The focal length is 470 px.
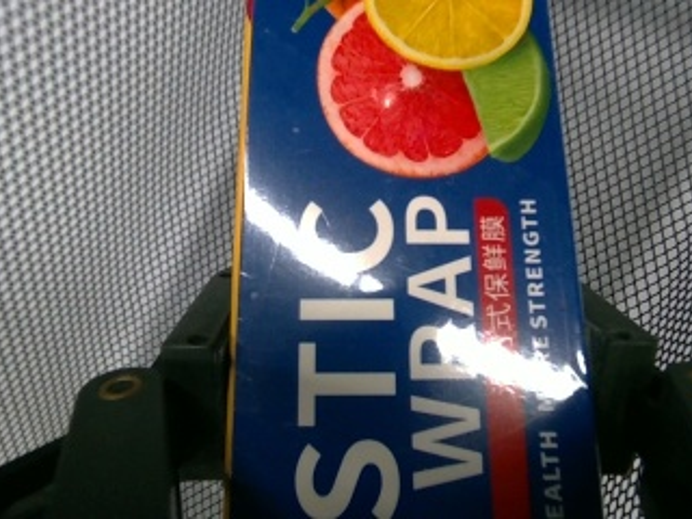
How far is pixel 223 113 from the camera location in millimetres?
191

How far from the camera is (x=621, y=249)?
15.8cm

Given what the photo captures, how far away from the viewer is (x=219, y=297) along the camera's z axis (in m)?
0.083

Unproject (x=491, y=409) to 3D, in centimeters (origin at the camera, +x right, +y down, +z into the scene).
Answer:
(1.9, 1.9, 6.0)

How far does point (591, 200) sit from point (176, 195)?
0.158 meters

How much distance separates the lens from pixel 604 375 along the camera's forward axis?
0.071 meters

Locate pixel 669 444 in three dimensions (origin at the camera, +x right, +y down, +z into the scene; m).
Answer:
(0.043, 0.025, 0.062)

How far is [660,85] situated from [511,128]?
12.8cm

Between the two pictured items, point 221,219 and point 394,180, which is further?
point 221,219

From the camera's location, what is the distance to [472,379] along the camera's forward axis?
0.061 metres

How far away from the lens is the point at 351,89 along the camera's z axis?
0.231 ft

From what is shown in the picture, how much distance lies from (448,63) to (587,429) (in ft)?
0.182

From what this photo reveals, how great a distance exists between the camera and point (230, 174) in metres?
0.188

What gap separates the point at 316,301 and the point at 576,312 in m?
0.036

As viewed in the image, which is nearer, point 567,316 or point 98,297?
point 567,316

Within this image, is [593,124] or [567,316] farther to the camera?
[593,124]

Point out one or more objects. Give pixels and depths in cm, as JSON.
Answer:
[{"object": "plastic wrap box", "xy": [409, 269], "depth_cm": 6.4}]

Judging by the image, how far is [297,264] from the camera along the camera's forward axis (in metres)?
0.065
